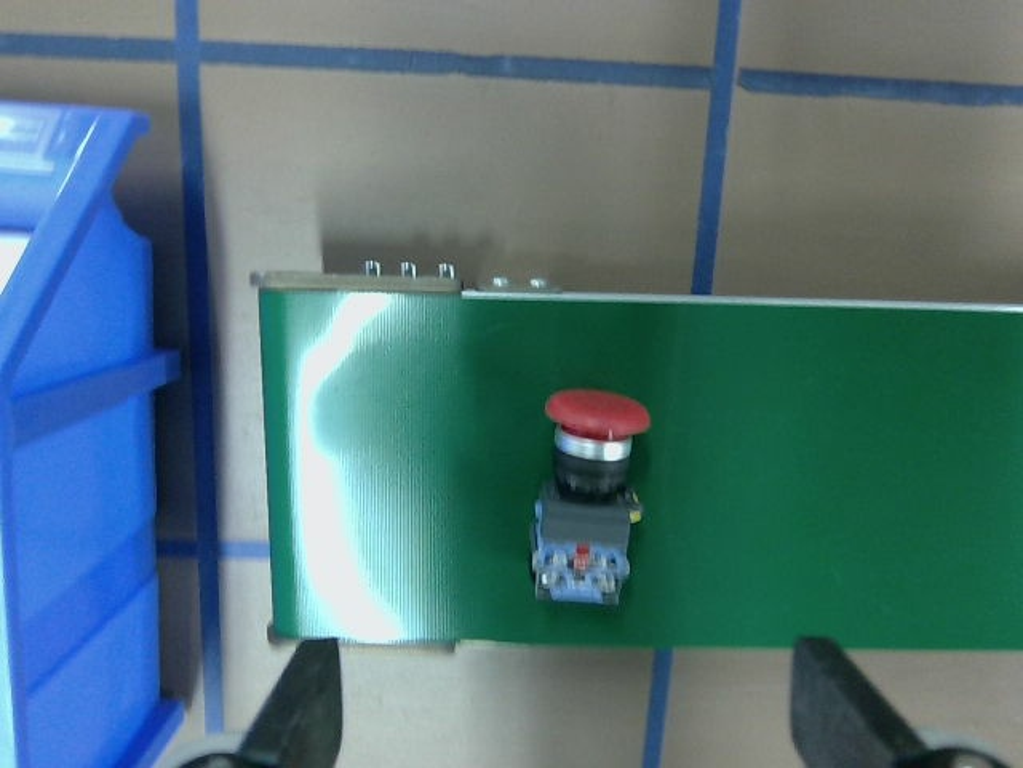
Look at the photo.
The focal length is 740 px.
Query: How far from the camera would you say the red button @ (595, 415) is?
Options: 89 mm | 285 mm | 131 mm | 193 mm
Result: 285 mm
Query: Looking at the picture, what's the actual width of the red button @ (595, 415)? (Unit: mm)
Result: 20 mm
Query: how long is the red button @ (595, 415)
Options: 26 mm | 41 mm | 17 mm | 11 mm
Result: 41 mm
